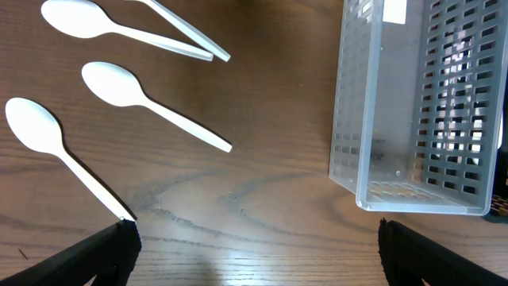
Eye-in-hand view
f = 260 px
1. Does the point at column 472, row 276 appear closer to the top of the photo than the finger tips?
no
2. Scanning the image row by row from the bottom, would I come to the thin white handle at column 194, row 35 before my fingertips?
no
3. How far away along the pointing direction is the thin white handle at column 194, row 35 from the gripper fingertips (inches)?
8.7 inches
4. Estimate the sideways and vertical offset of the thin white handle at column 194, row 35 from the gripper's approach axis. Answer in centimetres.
left by 6.5 centimetres / up by 5.5 centimetres
